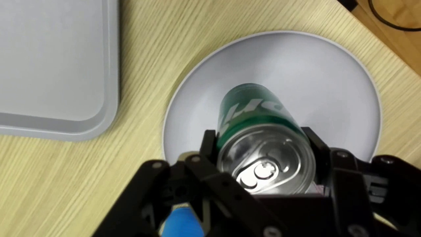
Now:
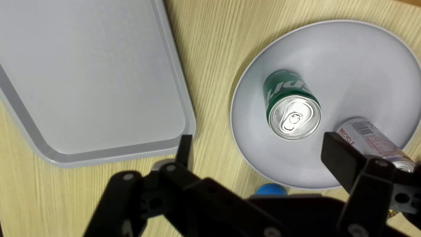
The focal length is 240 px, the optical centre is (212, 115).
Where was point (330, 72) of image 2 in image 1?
[295, 96]
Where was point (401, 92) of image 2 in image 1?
[354, 140]
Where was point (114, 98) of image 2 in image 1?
[0, 36]
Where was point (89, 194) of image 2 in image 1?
out of view
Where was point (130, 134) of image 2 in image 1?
[12, 97]
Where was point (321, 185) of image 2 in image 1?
hidden
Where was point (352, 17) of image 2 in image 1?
[336, 42]
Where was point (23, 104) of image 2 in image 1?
out of view
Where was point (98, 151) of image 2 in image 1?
out of view
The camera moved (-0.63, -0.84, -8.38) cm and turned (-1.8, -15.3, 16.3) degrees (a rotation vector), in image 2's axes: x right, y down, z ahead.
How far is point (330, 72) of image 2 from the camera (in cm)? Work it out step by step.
In image 1: (295, 96)
Lens distortion: small
Without the rotation = (295, 96) rotated by (1.8, 15.3, -16.3) degrees = (364, 49)
Shift in x = 364 - 330 = 34 px
Pixels from centre = 364 - 212 = 152 px
Depth = (focal length · move right - pixels from centre · move ahead) / shift = (240 · (-0.63) - 152 · (-8.38)) / 34 = (-151.2 - (-1273.76)) / 34 = 1122.56 / 34 = 33.0 cm
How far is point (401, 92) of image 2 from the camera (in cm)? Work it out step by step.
In image 1: (354, 140)
Lens distortion: small
Without the rotation = (354, 140) rotated by (1.8, 15.3, -16.3) degrees = (460, 76)
Shift in x = 460 - 401 = 59 px
Pixels from centre = 460 - 212 = 248 px
Depth = (focal length · move right - pixels from centre · move ahead) / shift = (240 · (-0.63) - 248 · (-8.38)) / 59 = (-151.2 - (-2078.24)) / 59 = 1927.04 / 59 = 32.7 cm
